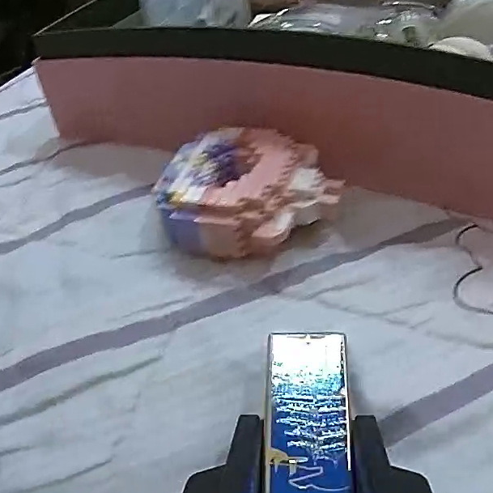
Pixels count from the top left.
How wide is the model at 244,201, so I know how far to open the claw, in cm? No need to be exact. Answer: About 6 centimeters.
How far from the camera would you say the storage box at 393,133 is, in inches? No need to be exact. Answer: 6 inches.
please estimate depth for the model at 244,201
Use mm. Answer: It's roughly 149 millimeters from the lens.
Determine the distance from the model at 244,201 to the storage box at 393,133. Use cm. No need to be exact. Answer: Estimated: 6 centimeters.
